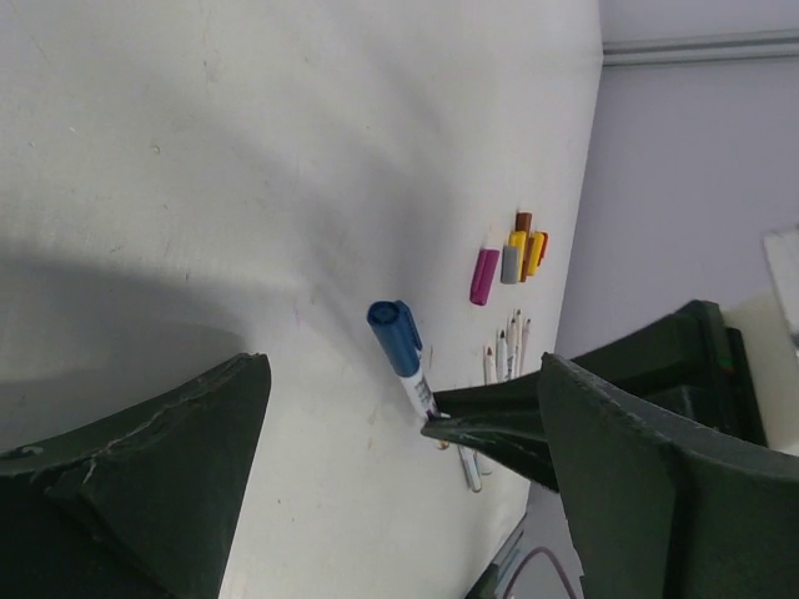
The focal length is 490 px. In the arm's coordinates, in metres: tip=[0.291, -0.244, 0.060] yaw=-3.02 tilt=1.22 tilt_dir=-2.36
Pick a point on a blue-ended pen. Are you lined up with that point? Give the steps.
Blue-ended pen: at (390, 318)
Spot straight below the gripper: (284, 342)
Gap right in the image ≈ 0.015 m
Gap up in the image ≈ 0.009 m
Image right, in the arm's axes = (cos(yaw), sin(yaw)) = (cos(-3.02), sin(-3.02)) = (-0.993, -0.121)
Image up, in the arm's axes = (-sin(yaw), cos(yaw)) = (0.121, -0.993)
Move = gap right × image right + gap up × image up = 0.015 × (-0.993, -0.121) + 0.009 × (0.121, -0.993) = (-0.014, -0.011) m
Goal = tip + move = (0.291, -0.244) + (-0.014, -0.011) = (0.277, -0.255) m
Distance to move = √((-0.014)² + (-0.011)²) = 0.018 m
Lined up (within 0.02 m)? 0.018 < 0.02, so yes
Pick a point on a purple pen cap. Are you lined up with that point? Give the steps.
Purple pen cap: at (490, 256)
Spot straight below the gripper: (284, 342)
Gap right in the image ≈ 0.208 m
Gap up in the image ≈ 0.000 m
Image right, in the arm's axes = (cos(yaw), sin(yaw)) = (cos(-3.02), sin(-3.02)) = (-0.993, -0.121)
Image up, in the arm's axes = (-sin(yaw), cos(yaw)) = (0.121, -0.993)
Move = gap right × image right + gap up × image up = 0.208 × (-0.993, -0.121) + 0.000 × (0.121, -0.993) = (-0.207, -0.025) m
Goal = tip + move = (0.291, -0.244) + (-0.207, -0.025) = (0.084, -0.269) m
Distance to move = √((-0.207)² + (-0.025)²) = 0.209 m
Lined up (within 0.02 m)? 0.209 ≥ 0.02, so no
